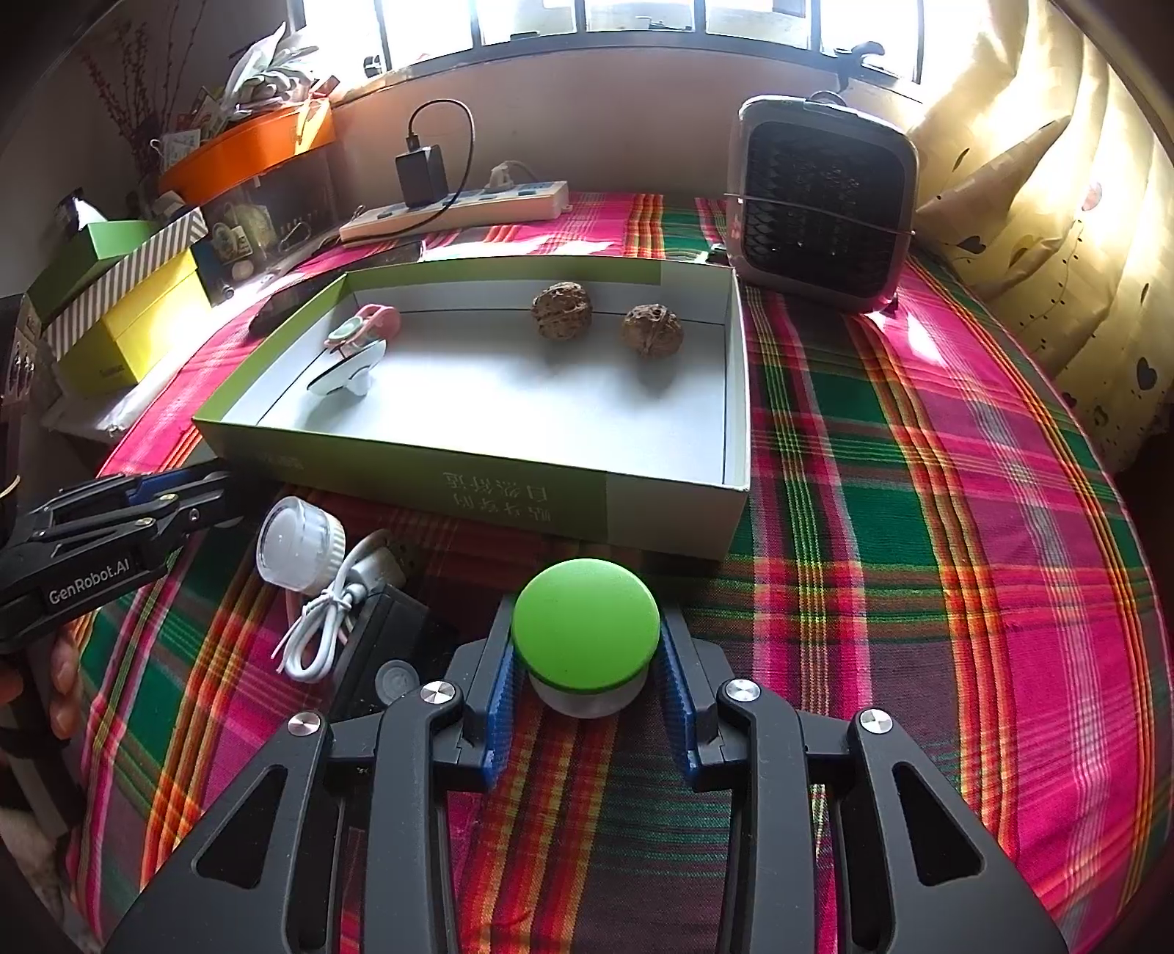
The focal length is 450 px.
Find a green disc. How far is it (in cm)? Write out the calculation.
Position in the image: (585, 617)
Edges: (512, 625), (659, 625)
Apparent size = 659 − 512 = 147 px
True size ≈ 3.2 cm
Depth = focal length × true size ÷ apparent size = 450 × 3.2 ÷ 147 = 9.8 cm
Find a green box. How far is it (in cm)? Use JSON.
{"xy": [483, 419], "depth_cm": 18.4}
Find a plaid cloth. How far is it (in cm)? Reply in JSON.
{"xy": [935, 555], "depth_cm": 12.9}
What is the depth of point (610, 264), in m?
0.21
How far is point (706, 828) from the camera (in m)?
0.09
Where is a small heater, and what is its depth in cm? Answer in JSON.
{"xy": [821, 194], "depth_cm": 18.5}
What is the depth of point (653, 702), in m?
0.11
